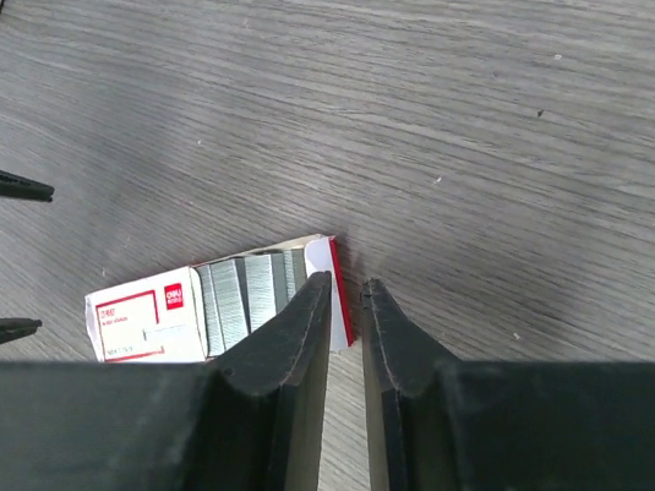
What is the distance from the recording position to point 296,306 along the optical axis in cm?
11.4

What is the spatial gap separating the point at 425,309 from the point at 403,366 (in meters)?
0.079

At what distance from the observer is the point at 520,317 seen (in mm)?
139

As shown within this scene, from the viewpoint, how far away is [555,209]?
13.4 cm

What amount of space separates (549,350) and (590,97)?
7.3cm

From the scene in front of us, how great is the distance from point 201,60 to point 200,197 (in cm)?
5.8

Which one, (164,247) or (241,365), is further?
(164,247)

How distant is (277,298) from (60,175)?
15.4 cm

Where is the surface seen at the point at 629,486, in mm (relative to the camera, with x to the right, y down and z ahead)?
(19, 15, 29)

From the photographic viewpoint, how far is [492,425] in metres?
0.032

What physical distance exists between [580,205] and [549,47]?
0.153 feet

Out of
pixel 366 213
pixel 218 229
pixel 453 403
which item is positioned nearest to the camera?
pixel 453 403

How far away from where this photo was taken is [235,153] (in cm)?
19.4

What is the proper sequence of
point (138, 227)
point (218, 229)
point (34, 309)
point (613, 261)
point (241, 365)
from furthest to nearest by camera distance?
point (34, 309) > point (138, 227) > point (218, 229) > point (613, 261) > point (241, 365)

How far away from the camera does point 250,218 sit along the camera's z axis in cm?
19.1

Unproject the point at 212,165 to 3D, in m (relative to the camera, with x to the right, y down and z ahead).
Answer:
(-0.047, -0.033, 0.200)

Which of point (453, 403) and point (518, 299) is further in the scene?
point (518, 299)

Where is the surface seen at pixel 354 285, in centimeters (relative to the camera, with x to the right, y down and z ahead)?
(1.0, 1.4, 16.8)

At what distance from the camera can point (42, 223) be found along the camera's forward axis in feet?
0.867

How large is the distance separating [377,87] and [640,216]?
0.294 ft

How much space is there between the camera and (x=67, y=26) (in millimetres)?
250

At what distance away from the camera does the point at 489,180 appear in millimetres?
143

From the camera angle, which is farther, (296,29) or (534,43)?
(296,29)
